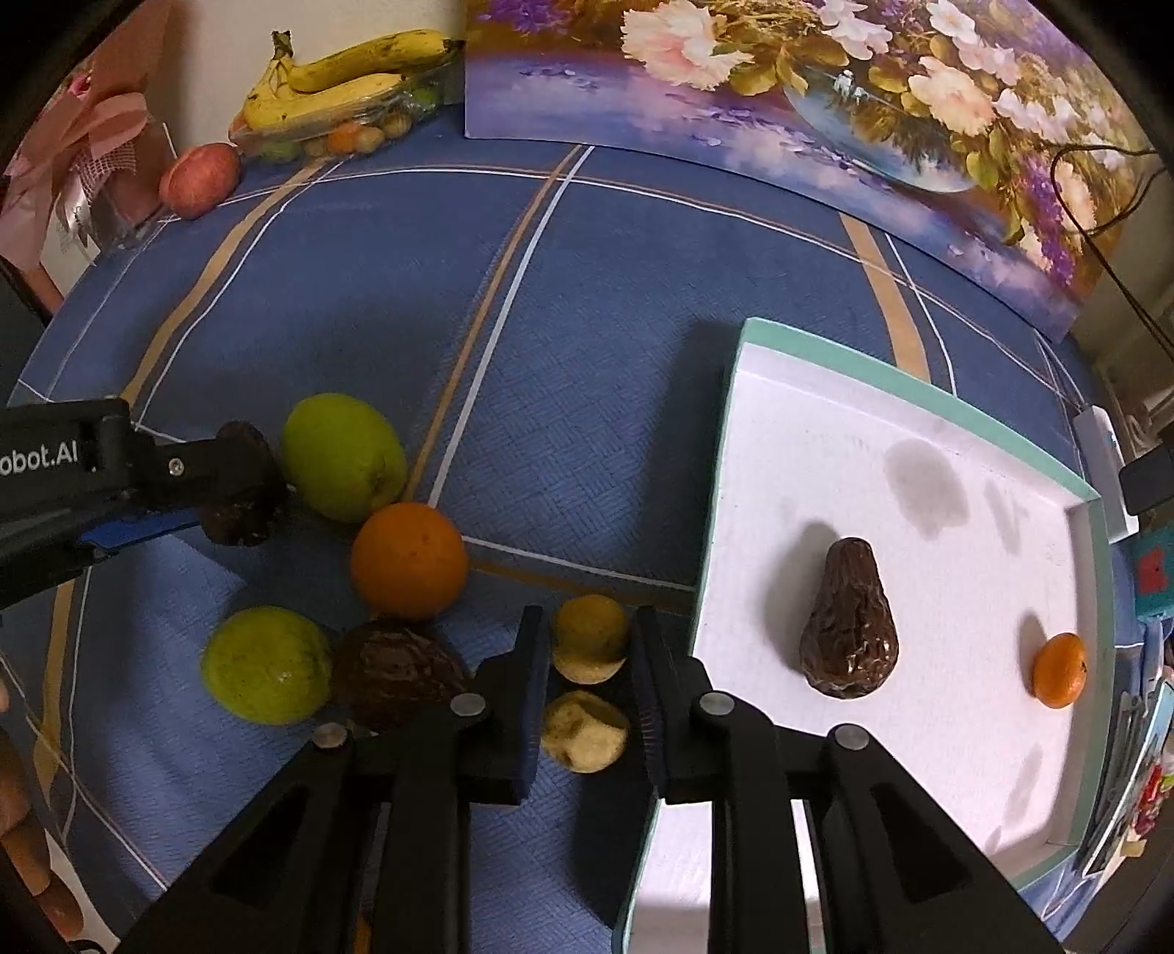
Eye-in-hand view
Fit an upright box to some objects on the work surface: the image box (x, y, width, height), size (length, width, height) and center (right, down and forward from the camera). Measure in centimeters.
- green fruit: [201, 606, 130, 119]; [4.7, 3.5, 3.3]; [-9.8, 5.8, 10.7] cm
- orange fruit: [350, 502, 119, 120]; [3.3, 3.2, 2.7]; [-5.1, 2.7, 12.7] cm

